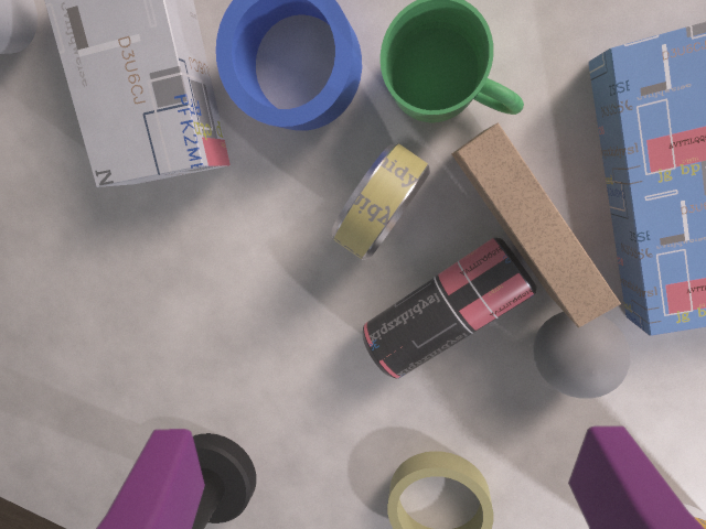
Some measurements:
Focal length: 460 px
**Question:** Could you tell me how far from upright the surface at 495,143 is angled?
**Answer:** about 90 deg

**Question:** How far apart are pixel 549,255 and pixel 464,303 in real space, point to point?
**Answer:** about 7.1 centimeters

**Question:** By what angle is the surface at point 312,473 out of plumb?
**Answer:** about 90 deg

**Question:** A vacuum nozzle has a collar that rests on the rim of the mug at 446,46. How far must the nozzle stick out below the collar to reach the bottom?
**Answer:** about 6.3 centimeters

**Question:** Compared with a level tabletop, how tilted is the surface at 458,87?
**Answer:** about 0 deg

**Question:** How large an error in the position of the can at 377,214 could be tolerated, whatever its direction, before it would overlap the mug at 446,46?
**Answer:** about 2.2 centimeters

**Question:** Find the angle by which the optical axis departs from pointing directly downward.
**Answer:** about 15 deg

